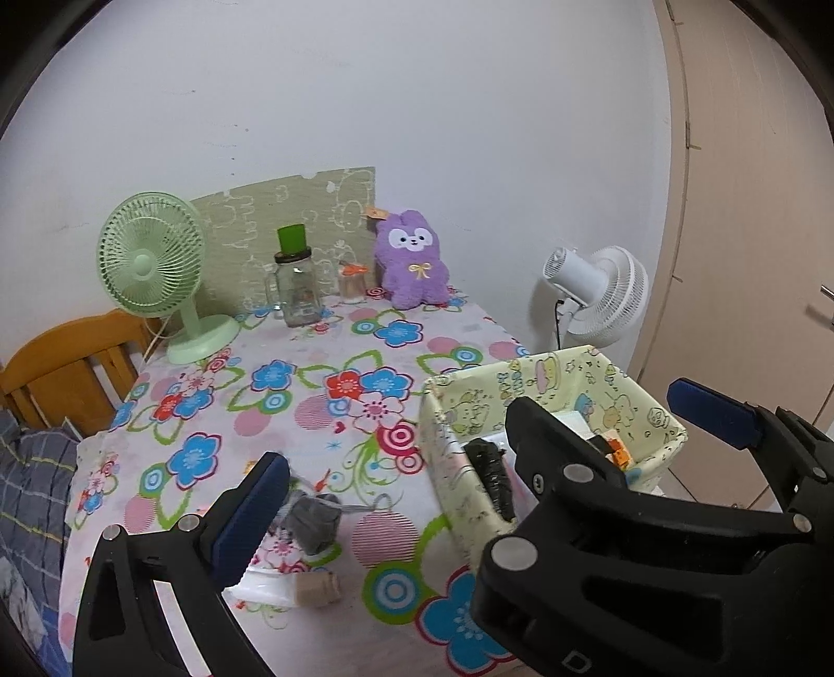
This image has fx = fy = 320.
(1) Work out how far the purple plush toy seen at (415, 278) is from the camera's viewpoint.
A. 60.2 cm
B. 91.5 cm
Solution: A
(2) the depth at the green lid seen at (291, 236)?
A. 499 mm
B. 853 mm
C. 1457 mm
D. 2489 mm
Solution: A
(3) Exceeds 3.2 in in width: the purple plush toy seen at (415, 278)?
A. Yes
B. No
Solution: A
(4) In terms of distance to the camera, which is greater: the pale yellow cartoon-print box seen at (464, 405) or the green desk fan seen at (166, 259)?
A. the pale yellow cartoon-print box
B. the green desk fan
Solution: B
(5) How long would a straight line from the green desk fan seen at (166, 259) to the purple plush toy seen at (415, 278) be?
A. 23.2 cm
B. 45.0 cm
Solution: B
